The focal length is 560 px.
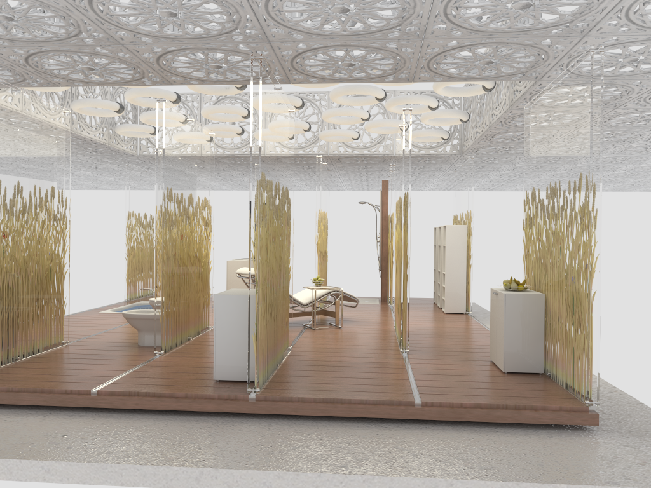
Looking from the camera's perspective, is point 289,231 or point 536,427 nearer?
point 536,427

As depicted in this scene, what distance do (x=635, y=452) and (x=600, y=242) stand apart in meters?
1.42

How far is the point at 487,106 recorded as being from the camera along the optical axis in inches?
319

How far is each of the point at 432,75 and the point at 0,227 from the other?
426 cm

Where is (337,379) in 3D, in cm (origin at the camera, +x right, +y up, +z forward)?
(10, -116, 481)

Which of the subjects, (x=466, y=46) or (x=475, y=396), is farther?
(x=466, y=46)

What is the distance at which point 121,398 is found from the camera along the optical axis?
170 inches

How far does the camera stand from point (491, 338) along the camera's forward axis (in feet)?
18.4

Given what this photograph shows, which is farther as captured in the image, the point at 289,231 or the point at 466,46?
the point at 289,231

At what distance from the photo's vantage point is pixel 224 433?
3932mm

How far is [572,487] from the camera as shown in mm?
3148

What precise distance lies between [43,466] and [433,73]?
14.7 ft

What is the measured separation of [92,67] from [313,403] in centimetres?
372

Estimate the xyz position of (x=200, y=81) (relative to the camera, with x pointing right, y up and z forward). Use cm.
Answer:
(-127, 165, 573)

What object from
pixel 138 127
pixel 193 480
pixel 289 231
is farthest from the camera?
pixel 138 127

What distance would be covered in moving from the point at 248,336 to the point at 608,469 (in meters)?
2.55

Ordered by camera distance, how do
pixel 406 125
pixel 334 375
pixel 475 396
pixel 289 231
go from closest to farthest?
pixel 475 396, pixel 334 375, pixel 289 231, pixel 406 125

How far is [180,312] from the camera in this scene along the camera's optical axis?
245 inches

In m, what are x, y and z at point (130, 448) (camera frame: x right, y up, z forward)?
(-1.26, -1.32, 3.63)

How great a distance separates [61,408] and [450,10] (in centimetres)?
419

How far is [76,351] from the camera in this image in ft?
19.4

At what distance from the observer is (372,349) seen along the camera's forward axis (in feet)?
20.3

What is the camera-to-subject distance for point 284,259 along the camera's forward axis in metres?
5.50
